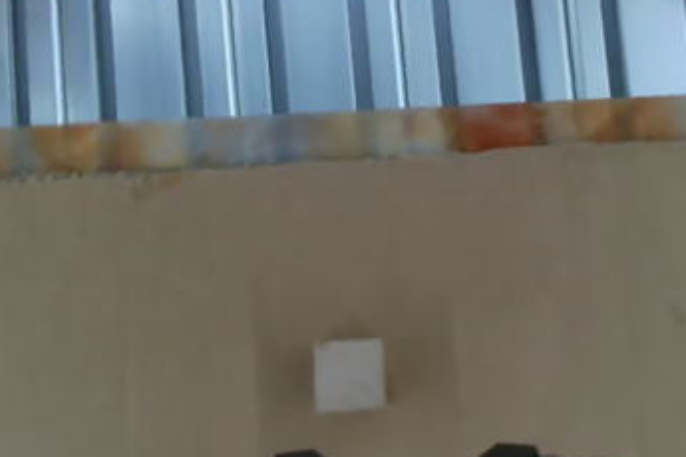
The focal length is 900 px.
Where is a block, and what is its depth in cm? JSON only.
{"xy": [348, 358], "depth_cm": 36.7}
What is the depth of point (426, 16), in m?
0.425
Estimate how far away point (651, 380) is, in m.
0.396
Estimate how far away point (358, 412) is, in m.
0.393
